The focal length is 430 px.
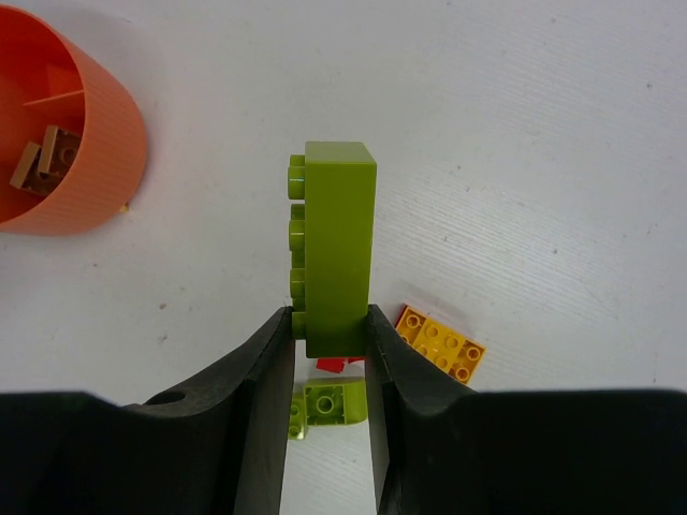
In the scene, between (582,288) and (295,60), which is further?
(295,60)

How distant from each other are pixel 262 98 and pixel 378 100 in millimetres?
98

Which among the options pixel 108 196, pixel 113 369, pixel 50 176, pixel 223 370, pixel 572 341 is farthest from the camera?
pixel 113 369

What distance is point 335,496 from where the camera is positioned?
1.109 feet

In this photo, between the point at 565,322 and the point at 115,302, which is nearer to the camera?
the point at 565,322

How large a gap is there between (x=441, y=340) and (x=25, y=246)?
35.9 cm

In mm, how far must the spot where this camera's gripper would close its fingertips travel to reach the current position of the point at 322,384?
191

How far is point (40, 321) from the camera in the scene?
0.360m

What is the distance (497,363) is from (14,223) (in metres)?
0.356

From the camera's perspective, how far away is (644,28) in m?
0.341

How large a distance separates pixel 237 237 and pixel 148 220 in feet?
0.260

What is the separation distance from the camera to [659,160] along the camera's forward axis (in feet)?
1.097

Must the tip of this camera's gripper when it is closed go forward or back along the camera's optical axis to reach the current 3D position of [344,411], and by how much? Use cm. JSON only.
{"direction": "forward", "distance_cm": 17.0}

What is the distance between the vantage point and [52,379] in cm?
35.7

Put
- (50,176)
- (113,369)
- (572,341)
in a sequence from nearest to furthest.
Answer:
(50,176) → (572,341) → (113,369)

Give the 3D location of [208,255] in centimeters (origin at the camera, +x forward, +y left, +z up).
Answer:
(35.4, 11.4, 0.4)

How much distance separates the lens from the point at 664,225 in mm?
332

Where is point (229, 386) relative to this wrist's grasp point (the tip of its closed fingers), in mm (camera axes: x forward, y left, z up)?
(-69, 17, -5)

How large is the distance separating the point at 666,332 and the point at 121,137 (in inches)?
17.21

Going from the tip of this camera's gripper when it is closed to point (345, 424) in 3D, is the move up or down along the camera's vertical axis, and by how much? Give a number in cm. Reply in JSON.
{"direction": "down", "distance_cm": 10.4}

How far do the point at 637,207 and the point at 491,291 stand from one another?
13.4cm

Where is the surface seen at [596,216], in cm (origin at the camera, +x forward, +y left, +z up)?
(33.5, -20.0, 3.5)

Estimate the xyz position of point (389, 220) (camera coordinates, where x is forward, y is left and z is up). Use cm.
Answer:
(34.6, -3.5, 3.3)

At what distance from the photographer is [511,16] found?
1.140 feet

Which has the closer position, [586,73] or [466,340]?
[466,340]

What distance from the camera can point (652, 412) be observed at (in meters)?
0.033

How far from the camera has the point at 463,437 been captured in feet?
0.116
